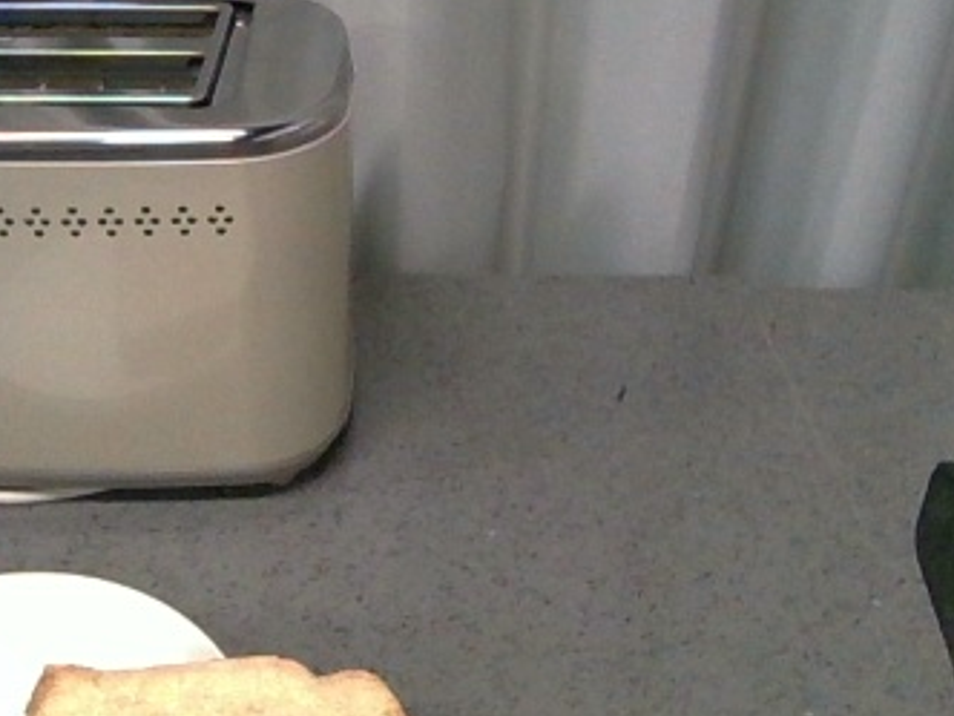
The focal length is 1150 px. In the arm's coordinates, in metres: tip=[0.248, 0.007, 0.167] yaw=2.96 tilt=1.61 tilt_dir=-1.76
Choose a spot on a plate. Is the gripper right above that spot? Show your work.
Plate: at (33, 622)
Where the gripper would land: below the image
Gap right in the image ≈ -0.129 m
Gap up in the image ≈ 0.237 m
Image right, in the arm's axes = (cos(yaw), sin(yaw)) = (cos(2.96), sin(2.96)) = (-0.984, 0.181)
Image up, in the arm's axes = (-sin(yaw), cos(yaw)) = (-0.181, -0.984)
Move = gap right × image right + gap up × image up = -0.129 × (-0.984, 0.181) + 0.237 × (-0.181, -0.984) = (0.084, -0.257) m
New position = tip + move = (0.248, 0.007) + (0.084, -0.257) = (0.332, -0.250) m
Length of the move = √(0.084² + (-0.257)²) = 0.270 m
Lined up (within 0.02 m)? 0.270 ≥ 0.02, so no
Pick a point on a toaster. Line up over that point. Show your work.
Toaster: at (38, 222)
Where the gripper would land: below the image
Gap right in the image ≈ -0.118 m
Gap up in the image ≈ 0.295 m
Image right, in the arm's axes = (cos(yaw), sin(yaw)) = (cos(2.96), sin(2.96)) = (-0.984, 0.181)
Image up, in the arm's axes = (-sin(yaw), cos(yaw)) = (-0.181, -0.984)
Move = gap right × image right + gap up × image up = -0.118 × (-0.984, 0.181) + 0.295 × (-0.181, -0.984) = (0.063, -0.312) m
New position = tip + move = (0.248, 0.007) + (0.063, -0.312) = (0.311, -0.305) m
Length of the move = √(0.063² + (-0.312)²) = 0.318 m
Lined up already (within 0.02 m)? 0.318 ≥ 0.02, so no
